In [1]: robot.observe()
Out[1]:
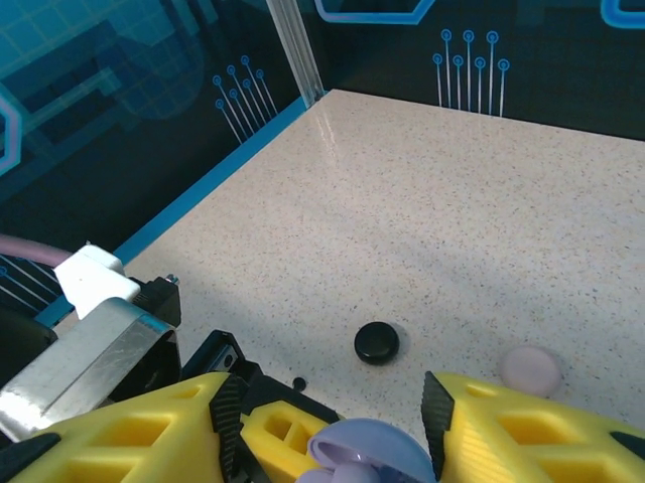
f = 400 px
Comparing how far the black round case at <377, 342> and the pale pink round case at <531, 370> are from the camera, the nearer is the pale pink round case.
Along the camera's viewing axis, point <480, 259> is 47 centimeters out.
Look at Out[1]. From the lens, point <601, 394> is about 35 centimeters away.
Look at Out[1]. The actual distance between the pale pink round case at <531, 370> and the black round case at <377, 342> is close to 15 centimeters.
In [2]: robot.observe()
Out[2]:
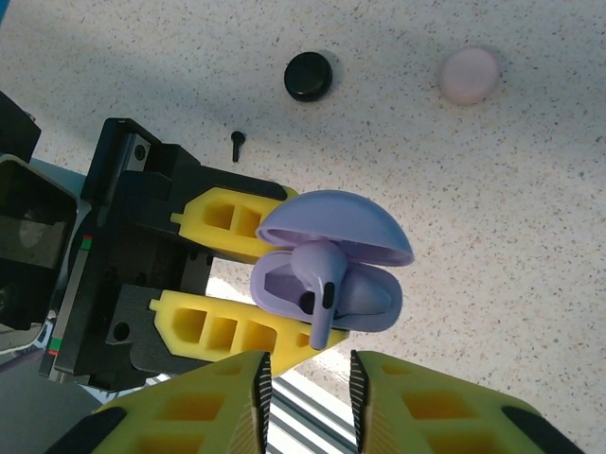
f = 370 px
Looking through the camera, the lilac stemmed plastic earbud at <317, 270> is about 10 centimeters away.
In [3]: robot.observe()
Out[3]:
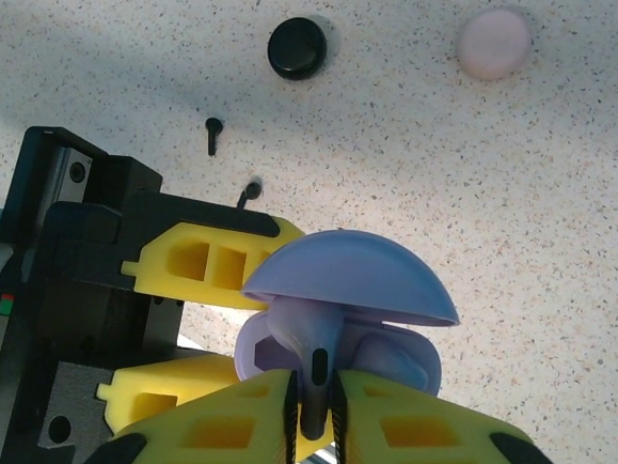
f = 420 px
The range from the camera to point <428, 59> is 33 centimeters.
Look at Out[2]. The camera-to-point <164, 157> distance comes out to 16 centimeters.
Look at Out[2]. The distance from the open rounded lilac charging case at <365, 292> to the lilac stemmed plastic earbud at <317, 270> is 2 centimeters.
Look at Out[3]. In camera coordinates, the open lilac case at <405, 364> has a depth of 10 centimeters.
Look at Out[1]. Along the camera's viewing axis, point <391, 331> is 43 centimeters out.
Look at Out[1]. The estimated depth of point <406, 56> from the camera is 68 centimeters.
